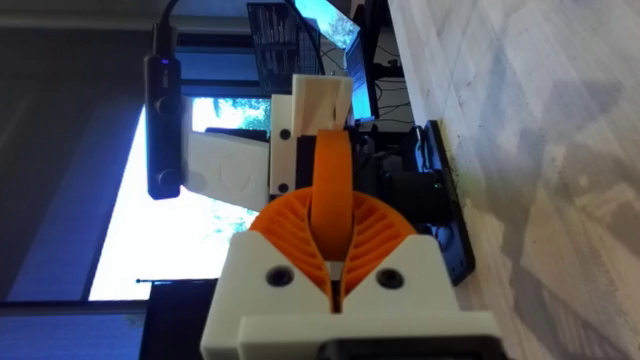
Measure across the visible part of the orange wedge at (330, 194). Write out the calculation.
Physical size ≈ 1.6 cm
Endpoints: (312, 194), (352, 196)
Size in the image = √((352 - 312)² + (196 - 194)²) = 40 px
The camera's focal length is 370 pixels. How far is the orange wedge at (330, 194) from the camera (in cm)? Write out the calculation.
Depth = focal length × physical size / size in the image = 370 × 1.6 / 40 = 14.8 cm
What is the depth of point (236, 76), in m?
3.115
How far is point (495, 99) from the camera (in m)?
0.328
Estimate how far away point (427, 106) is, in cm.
50.1
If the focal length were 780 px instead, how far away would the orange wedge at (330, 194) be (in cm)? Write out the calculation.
Depth = focal length × physical size / size in the image = 780 × 1.6 / 40 = 31.2 cm
